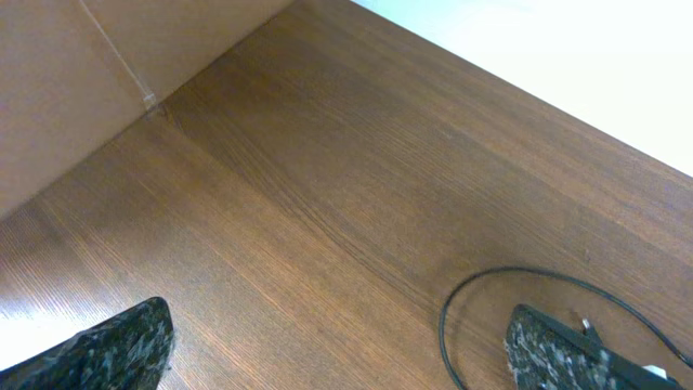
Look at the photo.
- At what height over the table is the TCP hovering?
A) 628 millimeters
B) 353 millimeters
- B
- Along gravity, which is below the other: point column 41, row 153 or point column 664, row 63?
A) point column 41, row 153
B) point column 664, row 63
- A
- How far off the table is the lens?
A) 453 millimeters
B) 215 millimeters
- A
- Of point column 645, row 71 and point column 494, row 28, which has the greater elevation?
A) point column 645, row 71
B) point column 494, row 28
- A
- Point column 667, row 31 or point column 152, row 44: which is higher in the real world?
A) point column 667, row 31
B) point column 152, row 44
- A
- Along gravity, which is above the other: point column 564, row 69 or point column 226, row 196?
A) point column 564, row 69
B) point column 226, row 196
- A
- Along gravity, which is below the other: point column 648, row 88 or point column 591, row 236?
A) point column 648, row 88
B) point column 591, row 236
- B
